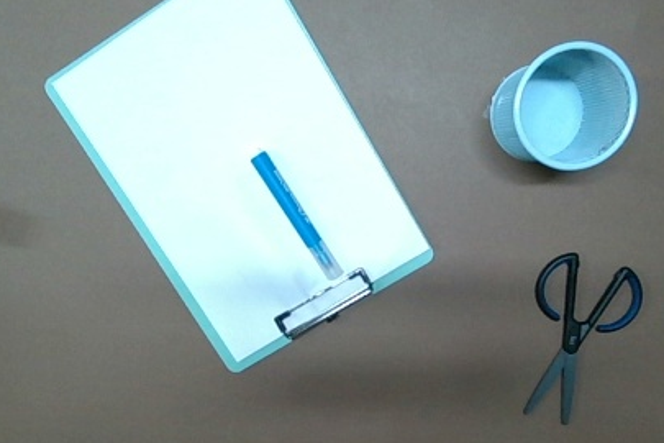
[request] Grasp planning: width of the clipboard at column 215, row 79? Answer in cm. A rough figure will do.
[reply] Approximately 22 cm.
